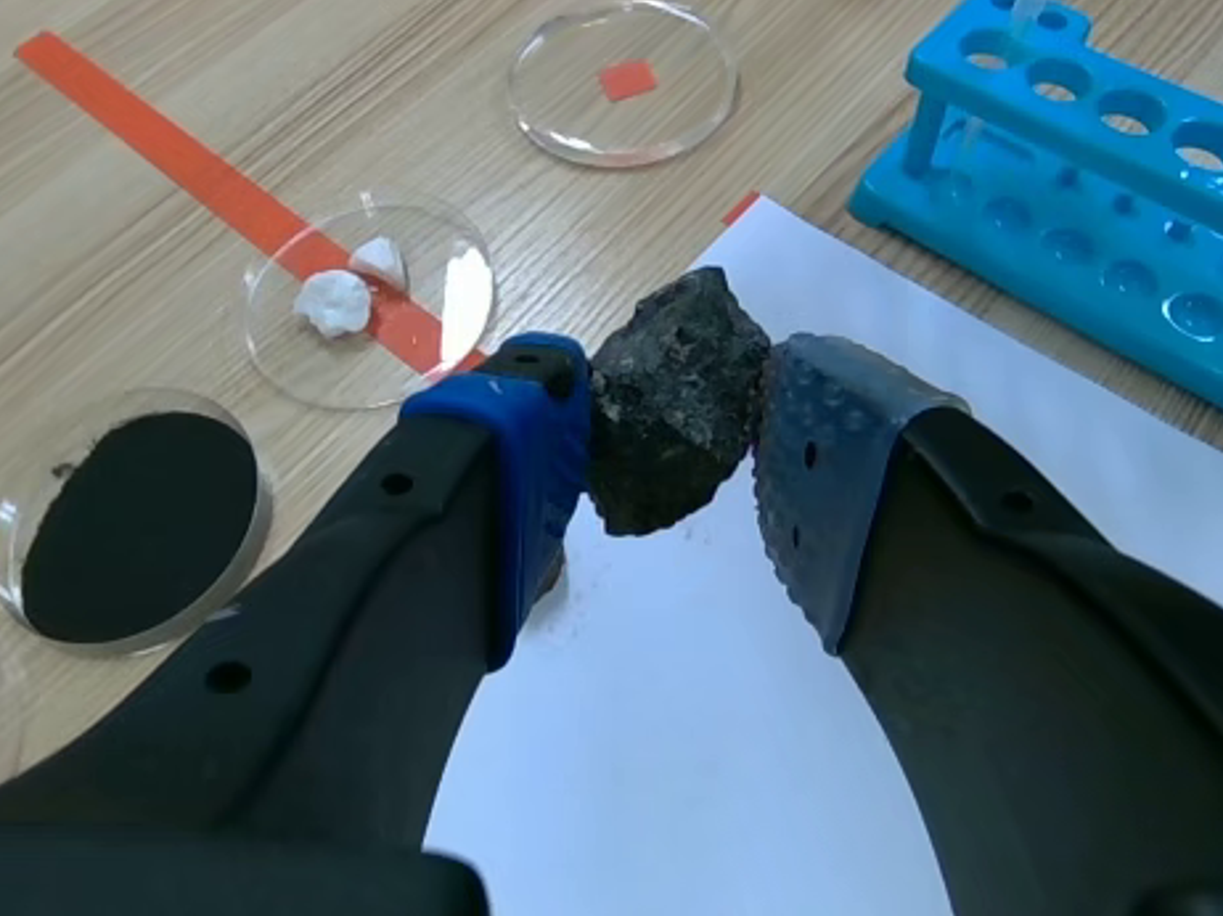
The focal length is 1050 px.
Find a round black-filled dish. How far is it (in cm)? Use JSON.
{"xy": [138, 514], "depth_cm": 32.7}
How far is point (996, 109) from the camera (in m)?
0.301
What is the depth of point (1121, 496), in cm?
30.5
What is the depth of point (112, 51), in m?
0.457
